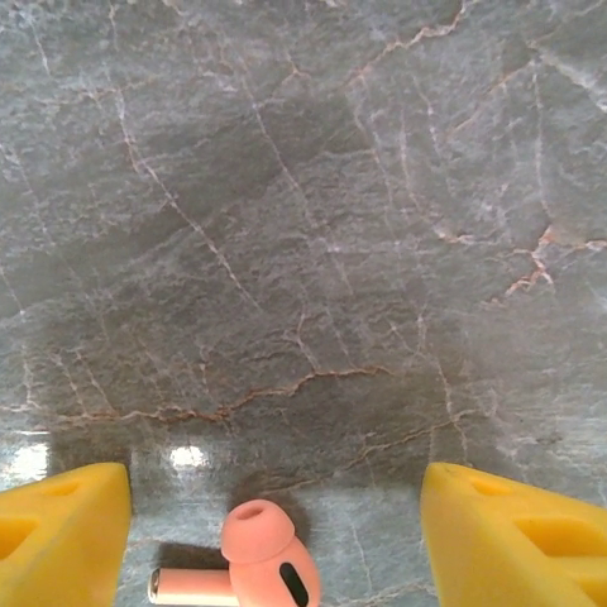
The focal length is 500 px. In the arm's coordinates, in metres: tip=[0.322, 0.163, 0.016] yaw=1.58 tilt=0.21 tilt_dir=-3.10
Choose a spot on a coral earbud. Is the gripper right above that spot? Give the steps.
Coral earbud: pixel (273, 569)
Going straight down, the gripper lands at: (276, 485)
Error right in the image ≈ 0.000 m
Error up in the image ≈ -0.010 m
Image right, in the arm's axes = (cos(yaw), sin(yaw)) = (cos(1.58), sin(1.58)) = (-0.009, 1.000)
Image up, in the arm's axes = (-sin(yaw), cos(yaw)) = (-1.000, -0.009)
Move = error right * image right + error up * image up = 0.000 * (-0.009, 1.000) + (-0.010) * (-1.000, -0.009) = (0.010, 0.000) m
Target = tip + move = (0.322, 0.163) + (0.010, 0.000) = (0.332, 0.163) m
Length of the move = sqrt(0.010^2 + 0.000^2) = 0.010 m
Lined up (within 0.02 m)? 0.010 < 0.02, so yes
